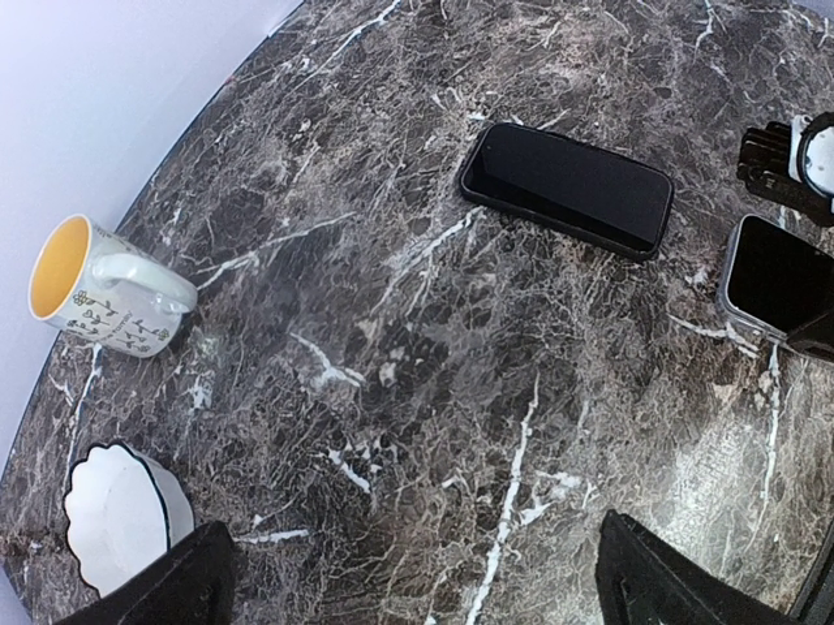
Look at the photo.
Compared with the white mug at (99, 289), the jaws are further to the right in the image.
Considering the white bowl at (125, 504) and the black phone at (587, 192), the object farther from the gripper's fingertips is the white bowl.
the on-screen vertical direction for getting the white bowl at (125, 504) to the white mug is up
